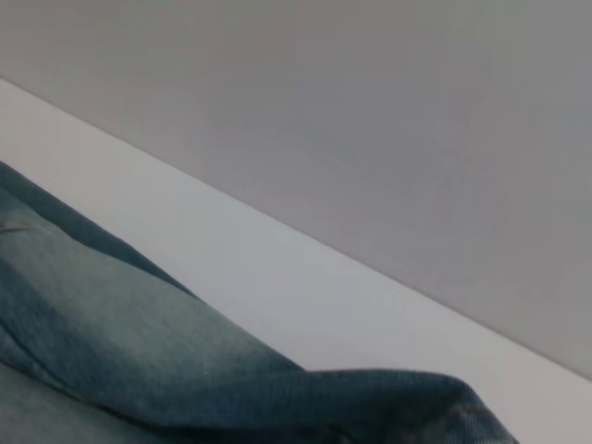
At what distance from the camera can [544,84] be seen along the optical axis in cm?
28.1

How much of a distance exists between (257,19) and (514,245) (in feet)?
0.662

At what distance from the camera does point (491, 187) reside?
0.316 m

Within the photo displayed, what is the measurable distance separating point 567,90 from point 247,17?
185 millimetres

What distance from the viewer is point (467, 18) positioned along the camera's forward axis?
0.284 meters

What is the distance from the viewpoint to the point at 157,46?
1.251 feet

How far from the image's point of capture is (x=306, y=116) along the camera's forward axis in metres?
0.351

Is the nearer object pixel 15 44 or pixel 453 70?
pixel 453 70

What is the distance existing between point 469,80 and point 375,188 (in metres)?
0.086

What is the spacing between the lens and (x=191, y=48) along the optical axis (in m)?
0.370

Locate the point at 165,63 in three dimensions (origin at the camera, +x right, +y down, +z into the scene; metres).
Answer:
(-0.094, -0.109, 0.385)

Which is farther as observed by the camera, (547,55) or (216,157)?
(216,157)

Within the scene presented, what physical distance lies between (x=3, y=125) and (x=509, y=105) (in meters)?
0.347

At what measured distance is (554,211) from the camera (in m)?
0.305

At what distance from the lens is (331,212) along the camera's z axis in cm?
37.2

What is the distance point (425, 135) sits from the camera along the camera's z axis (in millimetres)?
320

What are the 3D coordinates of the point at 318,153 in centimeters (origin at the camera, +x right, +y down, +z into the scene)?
(1.0, -4.5, 35.8)

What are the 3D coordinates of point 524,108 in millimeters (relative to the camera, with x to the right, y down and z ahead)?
(114, -59, 290)

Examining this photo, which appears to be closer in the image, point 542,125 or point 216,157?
point 542,125

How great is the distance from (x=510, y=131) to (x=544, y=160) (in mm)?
23
